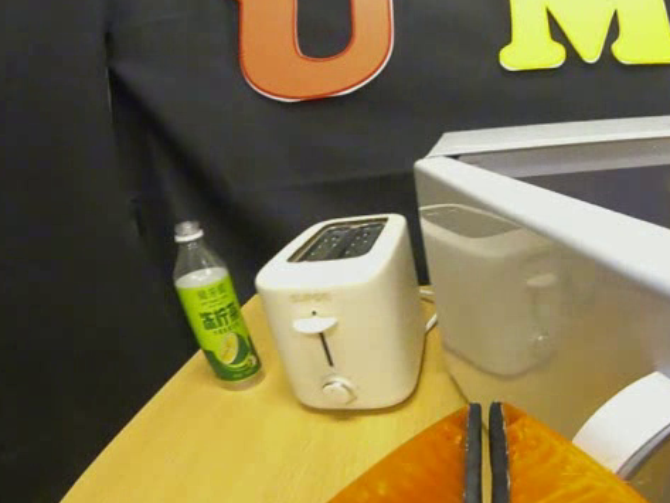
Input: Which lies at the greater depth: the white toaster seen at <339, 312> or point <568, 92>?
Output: point <568, 92>
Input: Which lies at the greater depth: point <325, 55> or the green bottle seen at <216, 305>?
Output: point <325, 55>
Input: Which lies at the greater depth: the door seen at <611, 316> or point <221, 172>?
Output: point <221, 172>
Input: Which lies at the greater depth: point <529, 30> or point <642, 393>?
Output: point <529, 30>
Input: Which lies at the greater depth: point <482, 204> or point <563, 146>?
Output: point <563, 146>
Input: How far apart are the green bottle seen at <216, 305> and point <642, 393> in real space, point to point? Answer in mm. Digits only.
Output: 399
